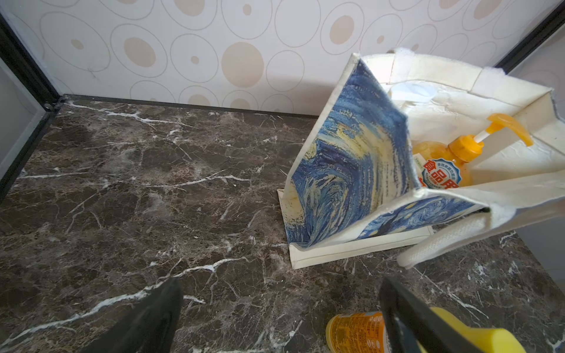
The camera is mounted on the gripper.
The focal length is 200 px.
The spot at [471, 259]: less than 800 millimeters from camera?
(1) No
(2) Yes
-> 2
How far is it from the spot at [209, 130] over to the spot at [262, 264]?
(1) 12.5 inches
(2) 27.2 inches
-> 1
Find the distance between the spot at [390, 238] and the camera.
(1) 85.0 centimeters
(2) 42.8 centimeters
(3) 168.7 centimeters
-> 2
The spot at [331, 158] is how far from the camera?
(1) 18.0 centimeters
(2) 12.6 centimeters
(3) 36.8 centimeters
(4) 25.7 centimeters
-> 4
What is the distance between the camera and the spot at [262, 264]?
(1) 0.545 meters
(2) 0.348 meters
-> 2
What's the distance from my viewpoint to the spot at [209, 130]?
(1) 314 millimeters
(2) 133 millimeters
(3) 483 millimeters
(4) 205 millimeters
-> 3
